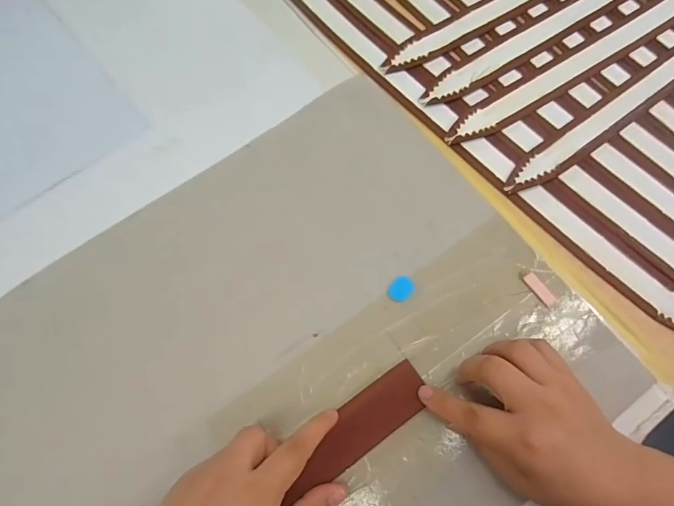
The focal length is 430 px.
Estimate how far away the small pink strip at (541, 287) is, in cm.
34.0
